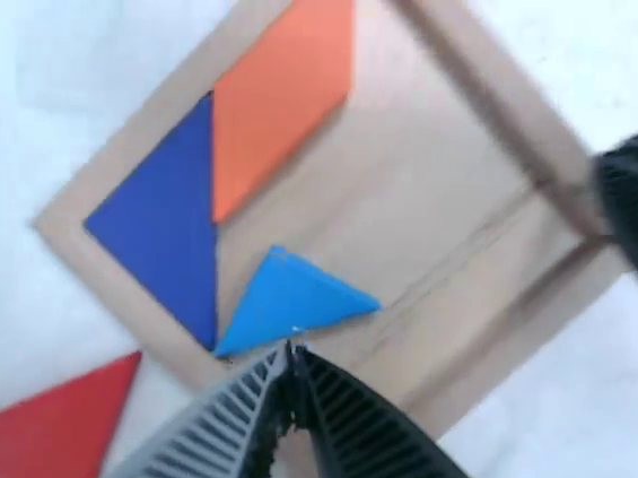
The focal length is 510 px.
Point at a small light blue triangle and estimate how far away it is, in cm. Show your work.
Pixel: (295, 296)
Edges: (273, 248), (299, 334)
Span in the image = √((299 − 273)² + (334 − 248)²) = 90 px
Physical span ≈ 2.5 cm
Distance = focal length × physical span / span in the image = 510 × 2.5 / 90 = 14.2 cm
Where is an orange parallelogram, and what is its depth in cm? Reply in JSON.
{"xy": [277, 89], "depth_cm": 13.0}
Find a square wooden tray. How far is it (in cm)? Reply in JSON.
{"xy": [491, 96], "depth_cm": 13.7}
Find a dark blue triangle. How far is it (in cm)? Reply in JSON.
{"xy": [164, 226], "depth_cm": 13.7}
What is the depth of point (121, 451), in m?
0.153
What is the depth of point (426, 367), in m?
0.148
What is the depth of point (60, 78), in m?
0.139
